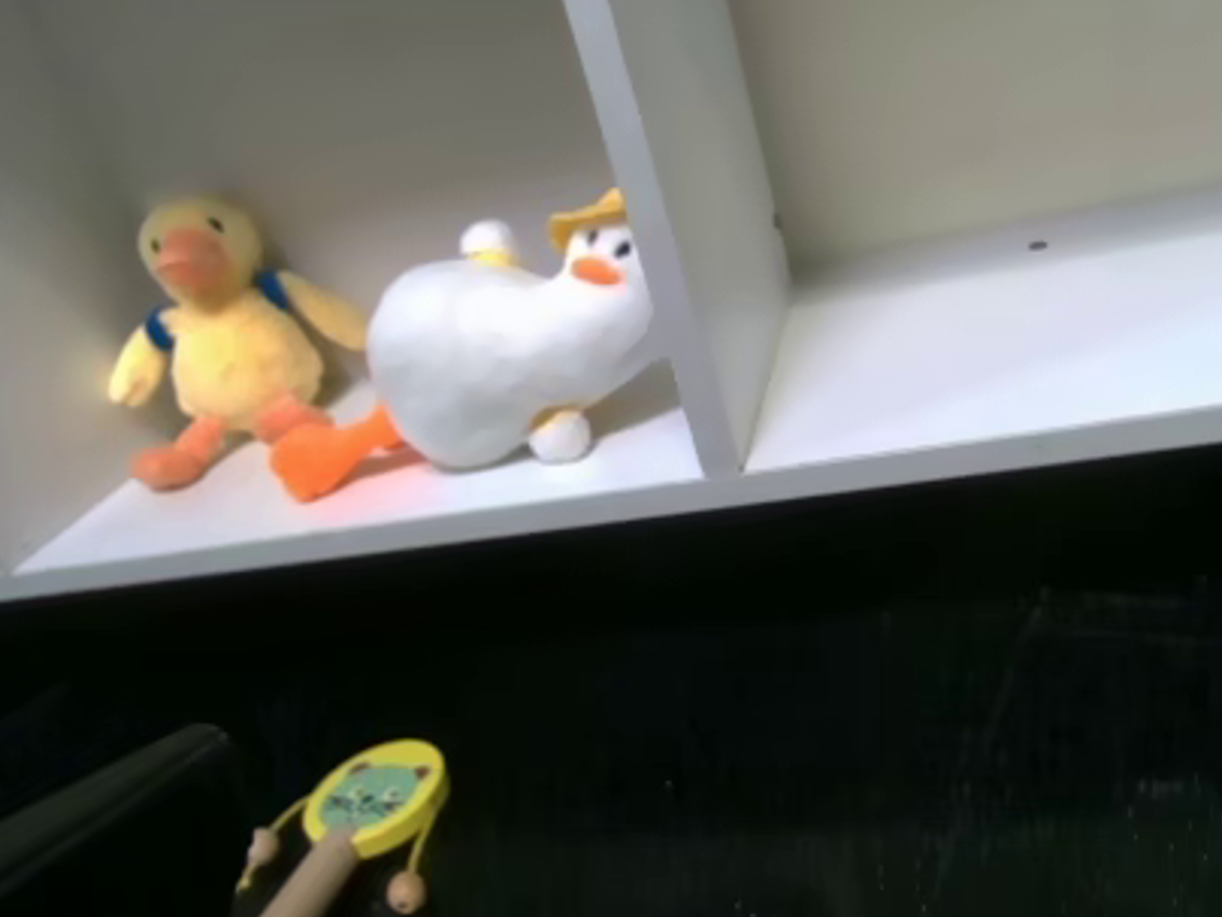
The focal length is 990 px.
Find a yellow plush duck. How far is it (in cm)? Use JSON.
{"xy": [228, 334], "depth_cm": 45.0}
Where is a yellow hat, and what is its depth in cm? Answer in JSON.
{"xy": [597, 213], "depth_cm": 35.2}
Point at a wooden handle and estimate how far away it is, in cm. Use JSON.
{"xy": [316, 882], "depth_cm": 31.0}
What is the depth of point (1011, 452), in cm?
30.0
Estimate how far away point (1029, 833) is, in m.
0.28
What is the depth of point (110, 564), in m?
0.39
